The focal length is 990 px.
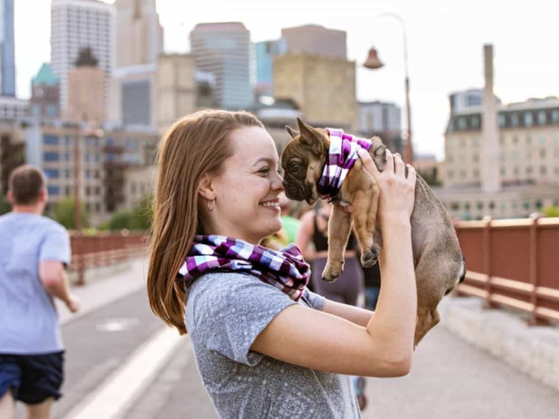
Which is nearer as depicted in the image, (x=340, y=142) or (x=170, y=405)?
(x=340, y=142)

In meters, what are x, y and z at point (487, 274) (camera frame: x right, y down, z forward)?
(3.27, 1.01, 15.46)

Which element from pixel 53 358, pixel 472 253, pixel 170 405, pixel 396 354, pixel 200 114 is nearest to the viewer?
pixel 396 354

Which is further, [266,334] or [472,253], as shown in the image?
[472,253]

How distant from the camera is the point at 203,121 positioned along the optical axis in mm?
2648

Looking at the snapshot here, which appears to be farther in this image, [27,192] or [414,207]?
[27,192]

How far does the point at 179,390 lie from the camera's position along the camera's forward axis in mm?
10946

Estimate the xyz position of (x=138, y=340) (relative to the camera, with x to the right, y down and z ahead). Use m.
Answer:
(-2.32, 2.15, 16.28)

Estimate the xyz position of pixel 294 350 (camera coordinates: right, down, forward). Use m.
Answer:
(0.04, 0.33, 2.31)

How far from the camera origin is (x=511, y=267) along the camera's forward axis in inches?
550

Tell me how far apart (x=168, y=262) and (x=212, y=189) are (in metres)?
0.23

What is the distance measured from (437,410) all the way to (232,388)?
7.30m

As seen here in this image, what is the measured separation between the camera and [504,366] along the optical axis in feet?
39.3

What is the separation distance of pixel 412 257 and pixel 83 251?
34.9 metres

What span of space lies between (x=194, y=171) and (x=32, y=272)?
13.6ft

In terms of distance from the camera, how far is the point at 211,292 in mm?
2387

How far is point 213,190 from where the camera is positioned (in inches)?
103

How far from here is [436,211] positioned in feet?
7.93

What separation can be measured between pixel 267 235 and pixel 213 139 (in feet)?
0.98

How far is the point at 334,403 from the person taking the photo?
8.02 ft

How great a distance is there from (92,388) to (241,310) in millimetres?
9084

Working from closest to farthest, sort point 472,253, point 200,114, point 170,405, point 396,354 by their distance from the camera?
point 396,354
point 200,114
point 170,405
point 472,253

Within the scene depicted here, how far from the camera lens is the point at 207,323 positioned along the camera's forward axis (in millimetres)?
2389
